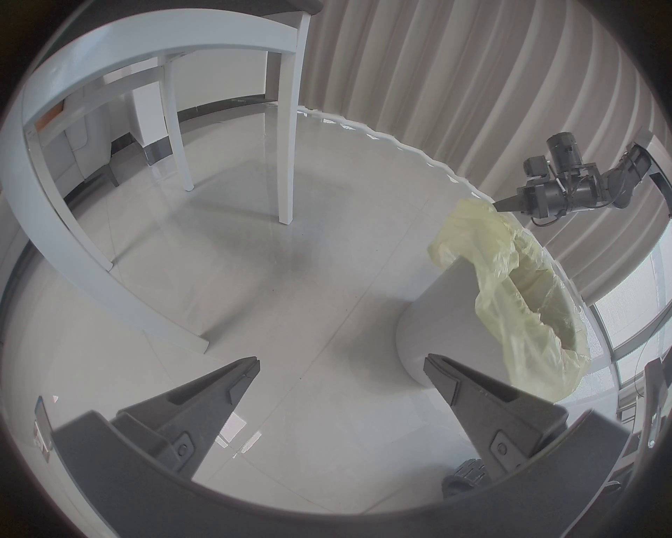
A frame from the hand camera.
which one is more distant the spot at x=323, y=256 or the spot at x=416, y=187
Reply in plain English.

That's the spot at x=416, y=187.

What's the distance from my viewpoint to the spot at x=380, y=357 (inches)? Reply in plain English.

Estimated at 12.1 inches.

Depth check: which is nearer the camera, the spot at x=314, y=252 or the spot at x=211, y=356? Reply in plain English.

The spot at x=211, y=356 is nearer.

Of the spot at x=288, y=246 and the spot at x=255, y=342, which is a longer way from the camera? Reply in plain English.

Looks like the spot at x=288, y=246.

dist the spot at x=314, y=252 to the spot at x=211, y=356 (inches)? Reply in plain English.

I get 11.5 inches.

